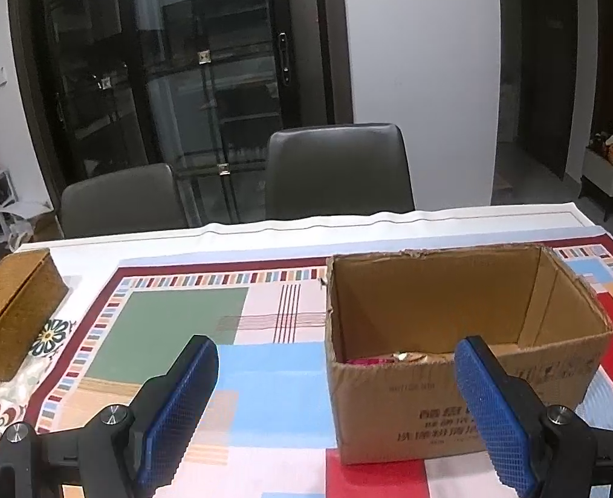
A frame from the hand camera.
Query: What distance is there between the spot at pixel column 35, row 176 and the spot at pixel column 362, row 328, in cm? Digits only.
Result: 192.8
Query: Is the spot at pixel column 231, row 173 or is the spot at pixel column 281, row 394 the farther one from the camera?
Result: spot at pixel column 231, row 173
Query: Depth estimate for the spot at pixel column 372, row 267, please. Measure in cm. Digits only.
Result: 35.7
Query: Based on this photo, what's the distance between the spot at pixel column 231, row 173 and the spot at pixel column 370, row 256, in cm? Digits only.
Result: 138.0
